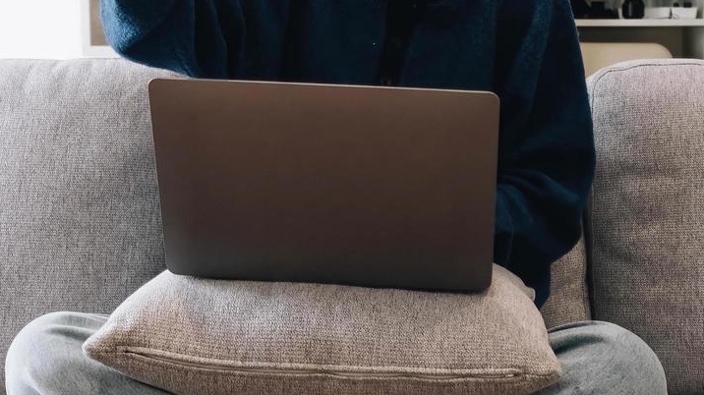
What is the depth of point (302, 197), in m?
1.05
